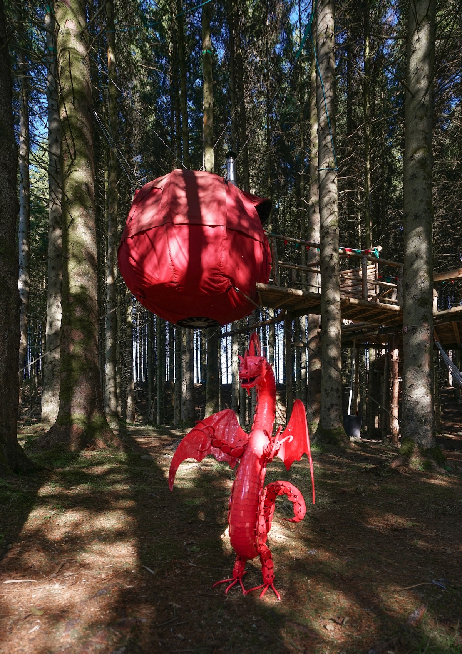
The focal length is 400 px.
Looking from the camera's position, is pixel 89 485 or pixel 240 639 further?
pixel 89 485

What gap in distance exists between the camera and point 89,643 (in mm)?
2080

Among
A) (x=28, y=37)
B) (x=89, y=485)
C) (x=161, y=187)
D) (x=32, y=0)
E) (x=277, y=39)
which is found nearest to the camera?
(x=161, y=187)

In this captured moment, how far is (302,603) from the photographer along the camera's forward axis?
263cm

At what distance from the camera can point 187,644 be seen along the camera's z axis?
85.9 inches

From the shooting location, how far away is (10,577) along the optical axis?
8.73 ft

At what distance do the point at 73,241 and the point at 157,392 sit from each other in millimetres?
14962

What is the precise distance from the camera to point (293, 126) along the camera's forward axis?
15195mm

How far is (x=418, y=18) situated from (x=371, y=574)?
8.22m

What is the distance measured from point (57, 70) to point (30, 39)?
15.1ft

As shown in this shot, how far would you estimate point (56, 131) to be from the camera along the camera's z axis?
29.3 ft

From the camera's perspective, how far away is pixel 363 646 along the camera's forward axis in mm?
2217

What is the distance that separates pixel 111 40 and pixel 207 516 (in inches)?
504

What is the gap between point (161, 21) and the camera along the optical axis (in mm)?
12367

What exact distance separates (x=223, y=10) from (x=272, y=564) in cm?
1592

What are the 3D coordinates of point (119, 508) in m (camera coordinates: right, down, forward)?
(-1.11, 1.82, 4.06)

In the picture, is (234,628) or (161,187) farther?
(161,187)

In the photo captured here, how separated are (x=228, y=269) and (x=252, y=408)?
13.6 meters

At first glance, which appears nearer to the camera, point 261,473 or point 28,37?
point 261,473

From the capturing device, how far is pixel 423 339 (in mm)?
6348

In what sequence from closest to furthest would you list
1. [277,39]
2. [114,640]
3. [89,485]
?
[114,640], [89,485], [277,39]

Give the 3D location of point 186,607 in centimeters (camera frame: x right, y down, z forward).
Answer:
(-27, 173, 249)

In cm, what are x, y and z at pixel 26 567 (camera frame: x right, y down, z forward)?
(-142, 167, 281)
